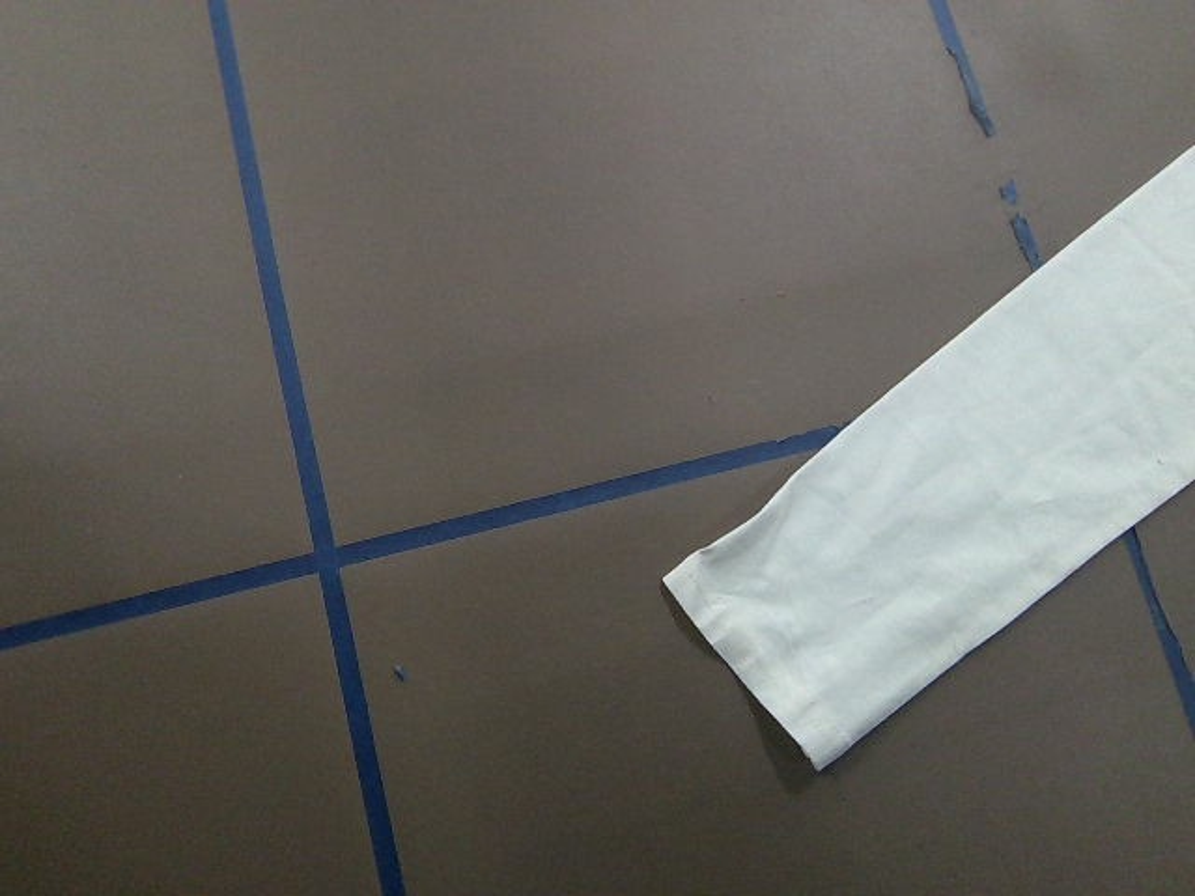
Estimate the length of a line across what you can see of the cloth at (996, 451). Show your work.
Real size ≈ 12.9 cm
Edge pixels: (924, 362), (1084, 559)
Apparent size = √((1084 - 924)² + (559 - 362)²) = 254 px
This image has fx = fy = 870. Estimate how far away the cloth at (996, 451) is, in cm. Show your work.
Distance = focal length · real size / apparent size = 870 · 12.9 / 254 = 44.2 cm
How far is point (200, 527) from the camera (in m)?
0.417
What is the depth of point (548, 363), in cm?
44.5
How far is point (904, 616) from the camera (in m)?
0.430
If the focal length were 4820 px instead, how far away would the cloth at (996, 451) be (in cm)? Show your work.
Distance = focal length · real size / apparent size = 4820 · 12.9 / 254 = 244.8 cm
